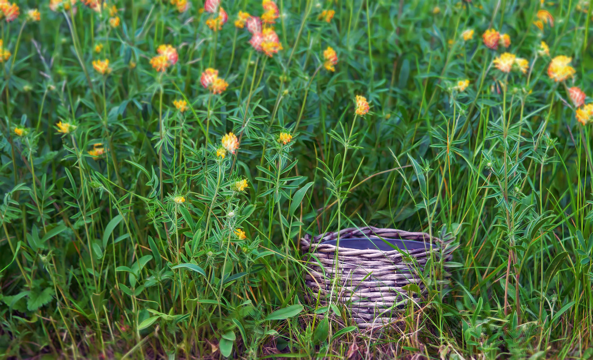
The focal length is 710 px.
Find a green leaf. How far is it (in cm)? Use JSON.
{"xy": [285, 313], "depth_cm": 91.3}
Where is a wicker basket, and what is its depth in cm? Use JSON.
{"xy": [369, 272], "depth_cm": 90.9}
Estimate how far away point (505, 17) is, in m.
1.224
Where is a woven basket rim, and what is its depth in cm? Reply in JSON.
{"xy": [368, 234], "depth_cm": 103.1}
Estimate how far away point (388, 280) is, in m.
0.928
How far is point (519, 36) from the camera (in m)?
1.216
